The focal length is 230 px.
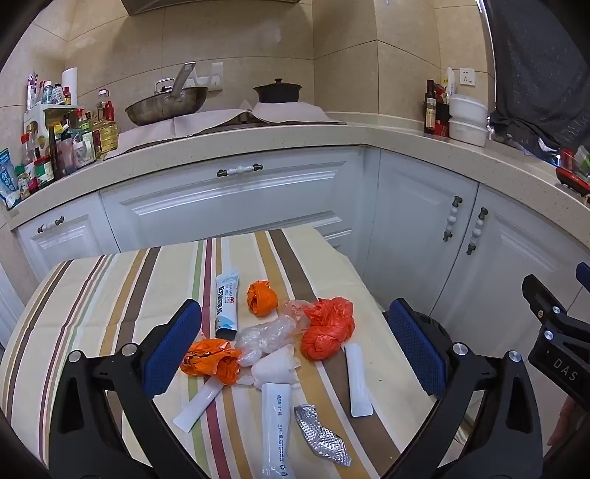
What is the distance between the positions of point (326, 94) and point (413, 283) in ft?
3.088

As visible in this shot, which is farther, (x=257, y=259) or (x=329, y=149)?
(x=329, y=149)

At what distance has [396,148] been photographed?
551 mm

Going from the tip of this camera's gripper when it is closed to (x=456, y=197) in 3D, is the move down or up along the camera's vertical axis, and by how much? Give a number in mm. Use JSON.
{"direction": "up", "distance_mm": 127}

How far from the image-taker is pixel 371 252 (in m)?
0.815

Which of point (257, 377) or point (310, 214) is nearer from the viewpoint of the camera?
point (257, 377)

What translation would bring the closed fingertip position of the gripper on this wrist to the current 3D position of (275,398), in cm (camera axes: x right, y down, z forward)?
(-1.9, 11.6, 4.4)

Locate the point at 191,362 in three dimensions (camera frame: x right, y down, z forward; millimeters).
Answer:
(-105, 126, 188)

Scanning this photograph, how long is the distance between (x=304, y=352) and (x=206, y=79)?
3.486ft

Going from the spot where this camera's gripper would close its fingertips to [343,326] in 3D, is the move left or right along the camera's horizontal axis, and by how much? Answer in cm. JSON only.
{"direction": "right", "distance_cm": 5.5}

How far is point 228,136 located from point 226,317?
16.35 inches

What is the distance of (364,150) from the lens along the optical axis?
0.690 m

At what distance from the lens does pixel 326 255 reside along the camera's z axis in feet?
1.381

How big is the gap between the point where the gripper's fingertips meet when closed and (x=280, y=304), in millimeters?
200

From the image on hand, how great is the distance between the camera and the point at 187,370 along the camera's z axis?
0.195 meters

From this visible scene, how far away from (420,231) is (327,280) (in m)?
0.377

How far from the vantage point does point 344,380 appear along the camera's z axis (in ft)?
0.696

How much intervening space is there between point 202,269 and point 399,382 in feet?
1.185

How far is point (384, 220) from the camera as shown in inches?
28.11

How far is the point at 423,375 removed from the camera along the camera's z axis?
2.55 inches

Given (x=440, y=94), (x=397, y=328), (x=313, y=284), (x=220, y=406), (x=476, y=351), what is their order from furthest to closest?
(x=440, y=94)
(x=476, y=351)
(x=313, y=284)
(x=220, y=406)
(x=397, y=328)

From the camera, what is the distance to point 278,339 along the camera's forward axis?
0.212 m

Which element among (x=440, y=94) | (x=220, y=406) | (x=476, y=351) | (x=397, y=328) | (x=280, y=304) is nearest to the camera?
(x=397, y=328)

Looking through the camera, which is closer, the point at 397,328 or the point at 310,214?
the point at 397,328

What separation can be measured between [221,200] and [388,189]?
1.623ft

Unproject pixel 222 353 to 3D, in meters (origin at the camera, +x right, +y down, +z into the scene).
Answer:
(-0.072, 0.113, 0.195)

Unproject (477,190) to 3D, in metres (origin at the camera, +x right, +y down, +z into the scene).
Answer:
(0.404, -0.107, 0.380)
